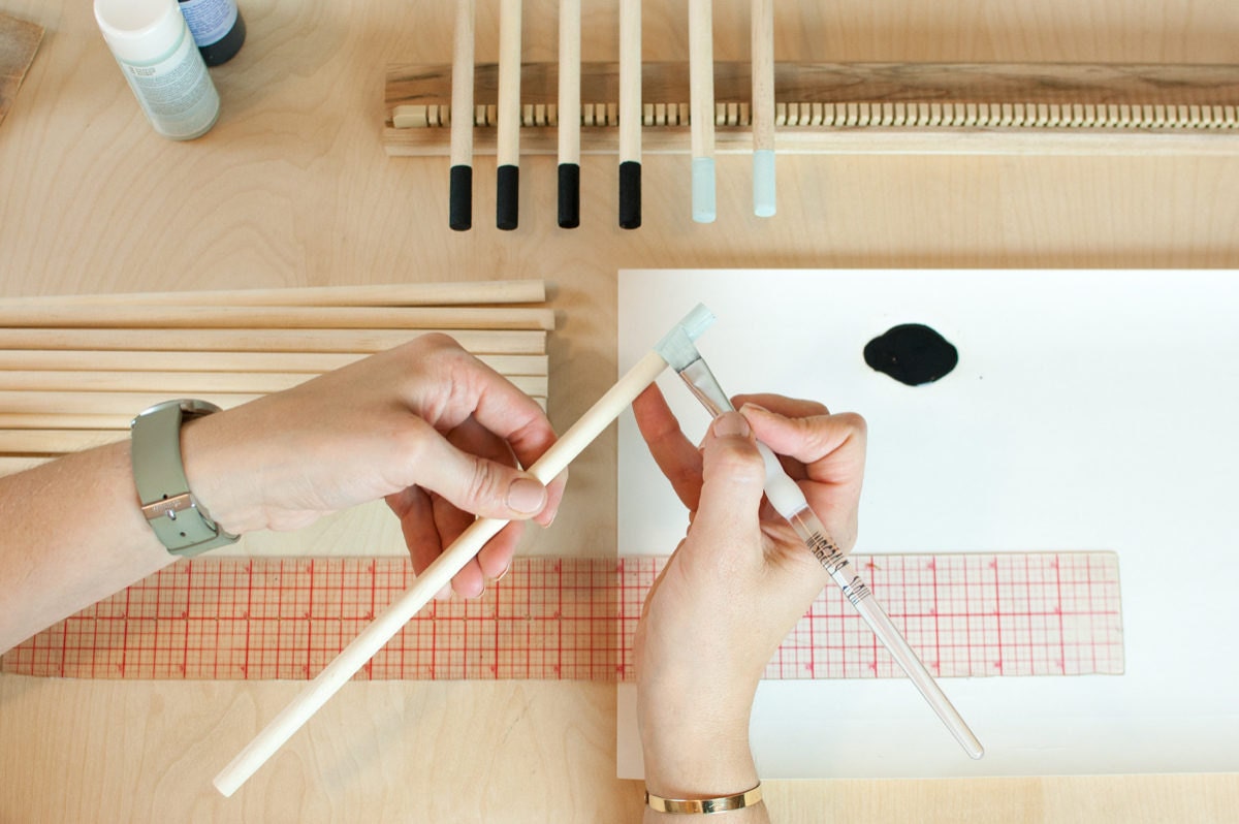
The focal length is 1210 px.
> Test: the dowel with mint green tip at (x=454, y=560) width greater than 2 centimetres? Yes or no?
no
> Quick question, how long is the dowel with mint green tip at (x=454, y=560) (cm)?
around 24.4 centimetres
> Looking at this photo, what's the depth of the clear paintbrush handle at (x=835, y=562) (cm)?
Around 44.9 centimetres.
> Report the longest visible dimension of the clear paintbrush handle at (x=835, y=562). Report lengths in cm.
My estimate is 18.2 centimetres.
